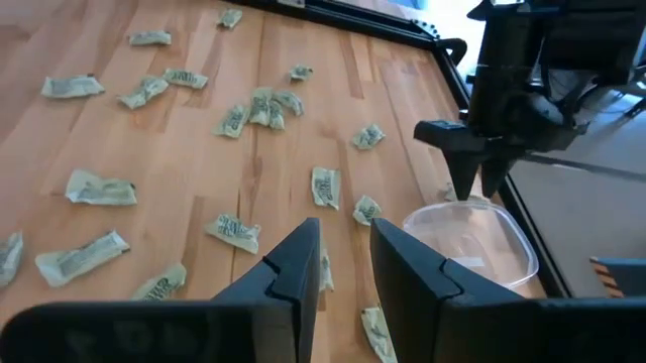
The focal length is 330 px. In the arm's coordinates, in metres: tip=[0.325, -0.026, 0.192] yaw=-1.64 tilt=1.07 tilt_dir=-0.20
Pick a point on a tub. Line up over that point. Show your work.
Tub: at (469, 242)
Spot straight below the gripper: (276, 361)
Error right in the picture ~ 0.223 m
Error up in the picture ~ 0.141 m
Picture right, in the arm's axes = (cos(yaw), sin(yaw)) = (cos(-1.64), sin(-1.64)) = (-0.069, -0.998)
Picture up, in the arm's axes = (-sin(yaw), cos(yaw)) = (0.998, -0.069)
Move = error right * picture right + error up * picture up = 0.223 * (-0.069, -0.998) + 0.141 * (0.998, -0.069) = (0.125, -0.232) m
Target = tip + move = (0.325, -0.026) + (0.125, -0.232) = (0.450, -0.258) m
Length of the move = sqrt(0.125**2 + (-0.232)**2) = 0.264 m
Lined up before the move (within 0.02 m)? 0.264 >= 0.02, so no
